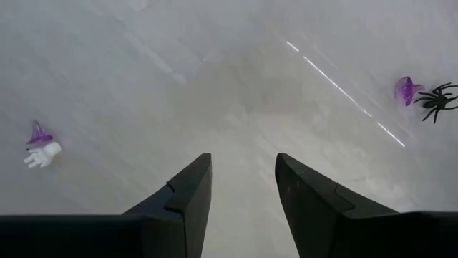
Prompt: Tell me how to nudge the arm so it's aiming right at the black spider at x=436, y=101. Give it in centimetres. Use a full sentence.
Response: To aim the arm at the black spider at x=436, y=101, jog it 16.5 cm to the right and 0.8 cm up.

Prompt: Distance the end effector must still advance to come level with the black spider at x=436, y=101 (centimetres)? Use a full sentence.
Response: The black spider at x=436, y=101 lies ahead of the gripper tips, along the gripper axis, by 9.5 cm.

